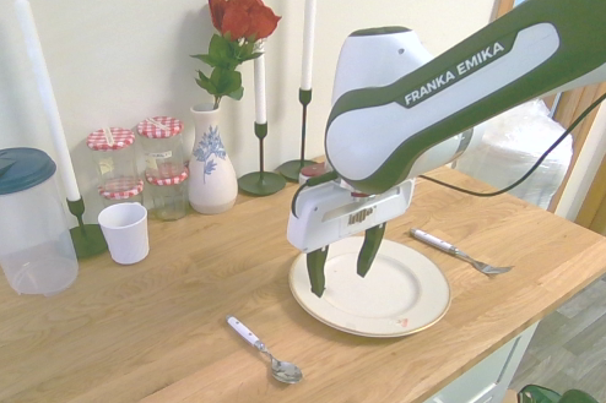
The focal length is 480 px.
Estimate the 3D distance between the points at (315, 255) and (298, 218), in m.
0.077
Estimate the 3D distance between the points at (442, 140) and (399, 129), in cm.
3.6
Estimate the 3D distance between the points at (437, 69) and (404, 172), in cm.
8.9
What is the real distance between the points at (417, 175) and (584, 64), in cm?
16.9
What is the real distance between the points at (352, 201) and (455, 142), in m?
0.171
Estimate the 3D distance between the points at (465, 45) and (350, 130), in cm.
11.3
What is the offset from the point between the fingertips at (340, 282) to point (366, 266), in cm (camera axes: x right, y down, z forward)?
3.9, -2.4, 0.1
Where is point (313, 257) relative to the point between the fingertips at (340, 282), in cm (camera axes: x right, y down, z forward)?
-4.8, -3.6, -6.5
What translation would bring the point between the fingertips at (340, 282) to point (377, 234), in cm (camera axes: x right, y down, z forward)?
4.7, -6.9, -2.9
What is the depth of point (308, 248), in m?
0.610
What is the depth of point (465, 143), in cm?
47.5
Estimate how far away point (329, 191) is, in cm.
58.9
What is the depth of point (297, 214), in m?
0.588
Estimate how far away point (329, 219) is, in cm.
60.5
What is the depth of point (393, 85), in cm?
40.4
